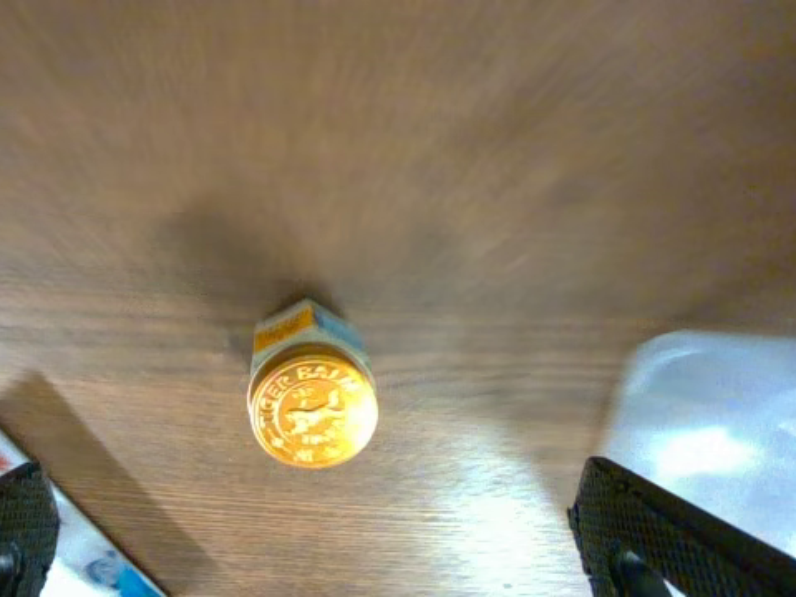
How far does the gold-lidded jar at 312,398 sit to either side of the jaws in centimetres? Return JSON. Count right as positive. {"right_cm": -0.2}
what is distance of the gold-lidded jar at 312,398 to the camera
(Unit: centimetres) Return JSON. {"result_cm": 17.0}
